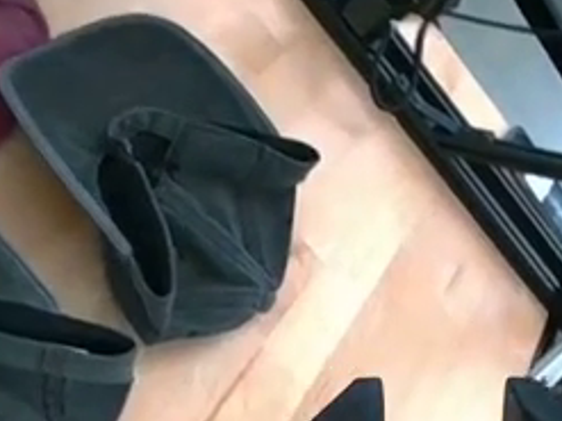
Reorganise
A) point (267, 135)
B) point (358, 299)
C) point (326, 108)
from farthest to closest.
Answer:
point (326, 108) > point (358, 299) > point (267, 135)

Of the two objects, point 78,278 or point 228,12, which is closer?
point 78,278

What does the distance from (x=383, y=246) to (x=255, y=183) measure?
0.162 m

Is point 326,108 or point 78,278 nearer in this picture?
point 78,278

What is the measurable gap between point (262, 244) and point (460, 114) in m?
0.337

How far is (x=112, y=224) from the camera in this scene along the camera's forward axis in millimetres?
416

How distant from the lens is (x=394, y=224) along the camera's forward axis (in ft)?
2.181

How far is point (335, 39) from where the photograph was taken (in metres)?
0.723

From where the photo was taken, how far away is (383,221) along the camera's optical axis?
25.86 inches

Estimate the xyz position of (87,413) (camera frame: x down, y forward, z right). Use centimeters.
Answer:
(10.7, 39.4, -10.0)

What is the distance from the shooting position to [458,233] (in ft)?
2.375

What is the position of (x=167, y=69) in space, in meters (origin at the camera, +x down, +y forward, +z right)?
(-0.093, 0.513, -0.073)

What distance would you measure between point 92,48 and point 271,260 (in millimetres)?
181

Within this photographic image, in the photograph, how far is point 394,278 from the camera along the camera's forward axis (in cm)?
63.4

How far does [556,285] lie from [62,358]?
1.872 feet

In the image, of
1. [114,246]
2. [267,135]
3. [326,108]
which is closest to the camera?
[114,246]

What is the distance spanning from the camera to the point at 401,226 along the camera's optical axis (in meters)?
0.671

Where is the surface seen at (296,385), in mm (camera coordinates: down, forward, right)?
(124, 517, 12)

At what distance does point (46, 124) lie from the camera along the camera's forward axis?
44.1cm

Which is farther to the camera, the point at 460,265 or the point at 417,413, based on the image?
the point at 460,265

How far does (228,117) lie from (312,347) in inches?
6.92

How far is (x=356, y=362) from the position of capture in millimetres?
562

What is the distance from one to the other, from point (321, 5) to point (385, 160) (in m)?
0.157
